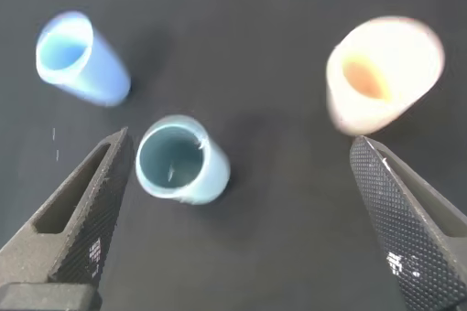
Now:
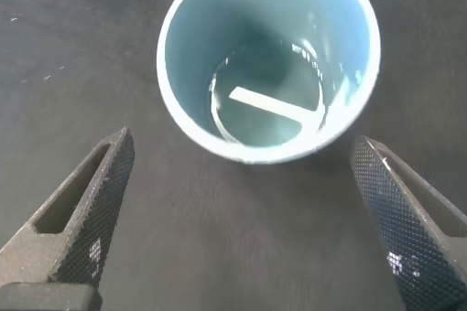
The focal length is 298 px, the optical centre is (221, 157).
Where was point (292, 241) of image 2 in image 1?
[224, 242]
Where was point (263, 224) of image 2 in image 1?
[208, 234]
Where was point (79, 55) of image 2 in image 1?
hidden
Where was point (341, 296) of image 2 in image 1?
[252, 269]
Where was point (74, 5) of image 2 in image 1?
[105, 132]
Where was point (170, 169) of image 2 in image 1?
[158, 211]
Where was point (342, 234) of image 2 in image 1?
[249, 234]
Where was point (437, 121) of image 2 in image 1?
[289, 167]
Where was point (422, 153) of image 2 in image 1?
[284, 184]
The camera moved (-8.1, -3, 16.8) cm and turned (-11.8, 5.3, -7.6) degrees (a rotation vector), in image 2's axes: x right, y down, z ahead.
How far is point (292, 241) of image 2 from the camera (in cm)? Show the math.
In image 1: (224, 242)
Lens distortion: small
Corrected for the turn = (224, 242) rotated by (11.8, -5.3, 7.6) degrees = (190, 177)
Disparity in x = 190 − 292 = -102 px
Pixels from centre = 190 − 221 = -31 px
Depth = (focal length × move right − pixels from centre × move ahead) / disparity = (298 × (-8.1) − (-31) × 16.8) / (-102) = (-2413.8 − (-520.8)) / (-102) = -1893 / (-102) = 18.6 cm
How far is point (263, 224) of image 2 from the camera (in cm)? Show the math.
In image 1: (208, 234)
Lens distortion: small
Corrected for the turn = (208, 234) rotated by (11.8, -5.3, 7.6) degrees = (175, 167)
Disparity in x = 175 − 263 = -88 px
Pixels from centre = 175 − 221 = -46 px
Depth = (focal length × move right − pixels from centre × move ahead) / disparity = (298 × (-8.1) − (-46) × 16.8) / (-88) = (-2413.8 − (-772.8)) / (-88) = -1641 / (-88) = 18.6 cm
